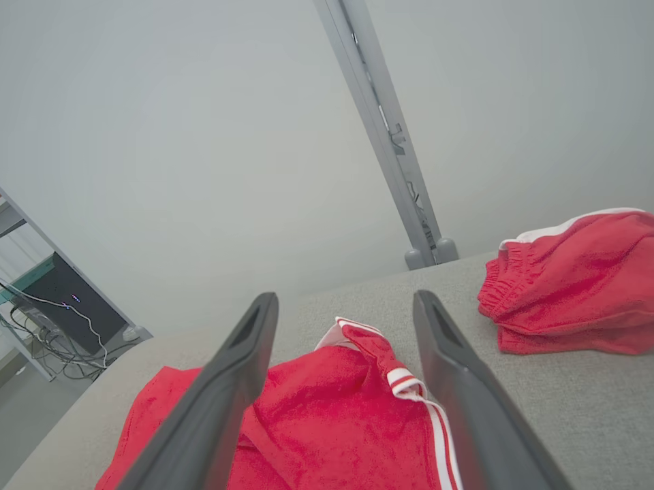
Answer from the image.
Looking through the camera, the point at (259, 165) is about 70 centimetres away.
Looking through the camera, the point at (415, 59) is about 54 centimetres away.
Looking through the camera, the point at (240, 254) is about 85 centimetres away.
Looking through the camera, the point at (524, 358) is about 26 centimetres away.
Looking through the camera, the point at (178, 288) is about 97 centimetres away.
